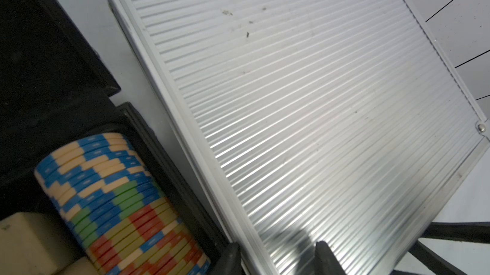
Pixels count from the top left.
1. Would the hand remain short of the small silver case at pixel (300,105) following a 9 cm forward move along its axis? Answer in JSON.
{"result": false}
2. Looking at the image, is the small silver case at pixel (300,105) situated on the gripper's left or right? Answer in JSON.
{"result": "right"}
